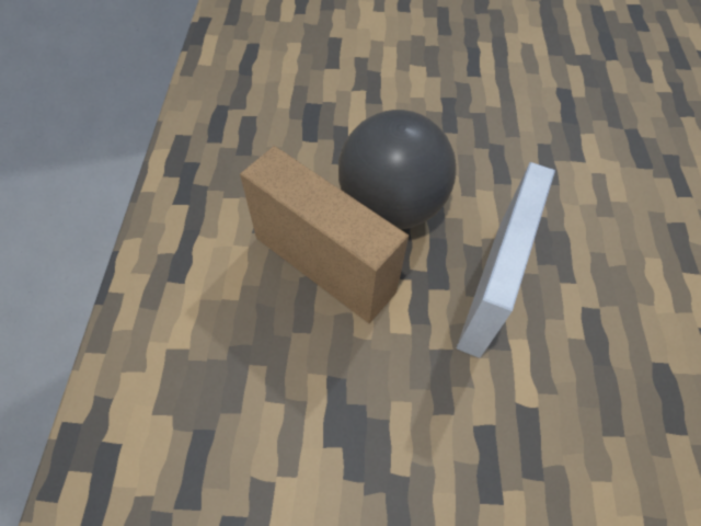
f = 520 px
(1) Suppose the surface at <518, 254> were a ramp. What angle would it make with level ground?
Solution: 0 degrees.
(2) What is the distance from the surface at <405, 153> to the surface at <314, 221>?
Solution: 6.0 centimetres.
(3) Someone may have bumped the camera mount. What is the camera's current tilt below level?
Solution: 60 degrees.
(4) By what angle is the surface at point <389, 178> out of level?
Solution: 49 degrees.
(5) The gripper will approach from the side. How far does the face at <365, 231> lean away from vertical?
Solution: 90 degrees.
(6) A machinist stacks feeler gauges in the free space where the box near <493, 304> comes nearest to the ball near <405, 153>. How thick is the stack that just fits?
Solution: 3.3 centimetres.
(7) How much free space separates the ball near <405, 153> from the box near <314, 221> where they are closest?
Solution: 1.4 centimetres.
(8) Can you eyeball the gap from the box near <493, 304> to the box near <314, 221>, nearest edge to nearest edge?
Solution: 4.1 centimetres.
